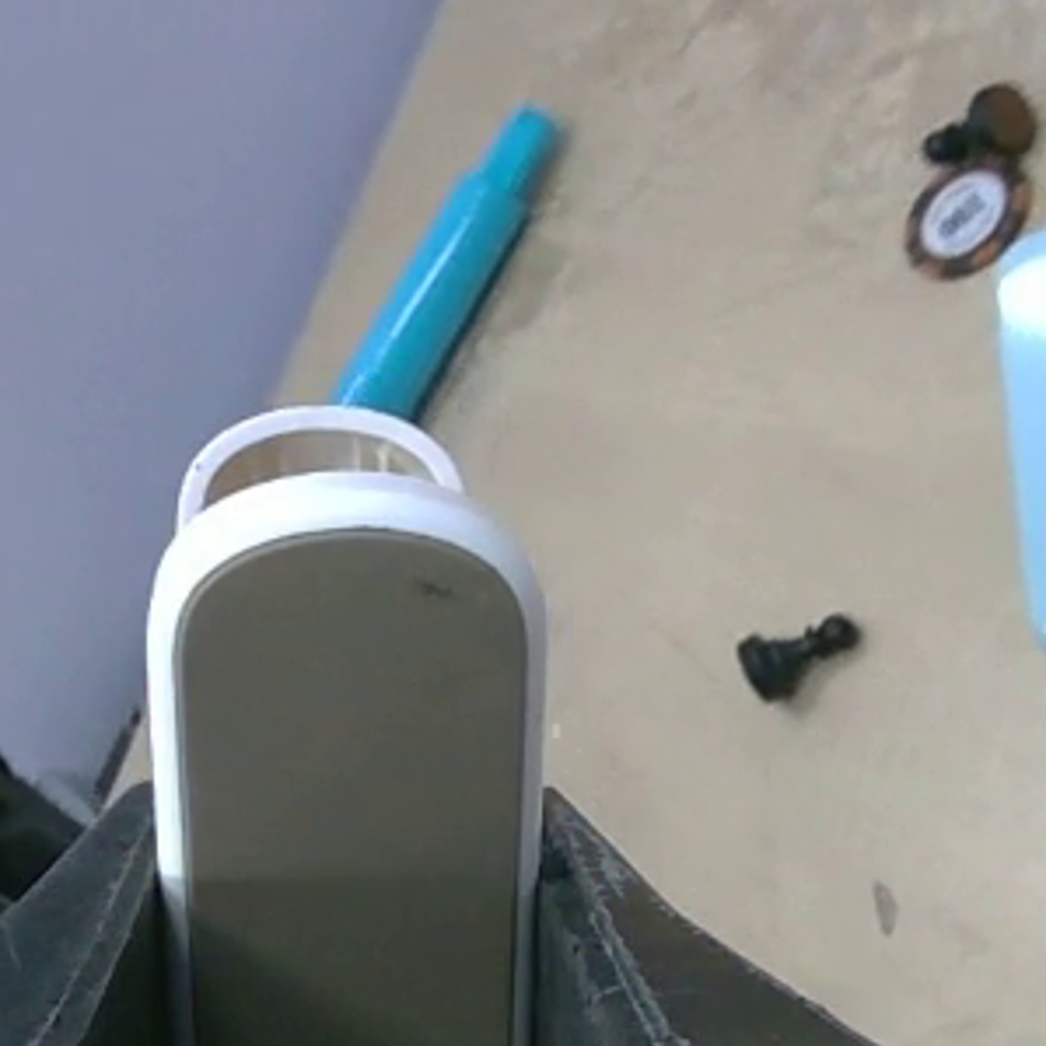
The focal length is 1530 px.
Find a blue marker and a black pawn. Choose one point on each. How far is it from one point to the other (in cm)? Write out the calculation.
Blue marker: pixel (428, 316), depth ≈ 62.6 cm
Black pawn: pixel (778, 655), depth ≈ 43.8 cm
Difference in the image plane ≈ 16.6 cm
Depth difference = 62.6 - 43.8 = 18.8 cm
Total distance = √(difference in the image plane² + depth difference²) = √(16.6² + 18.8²) = 25.1 cm
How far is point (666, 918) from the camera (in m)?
0.11
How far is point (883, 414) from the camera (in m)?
0.45
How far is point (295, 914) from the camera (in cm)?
11.3
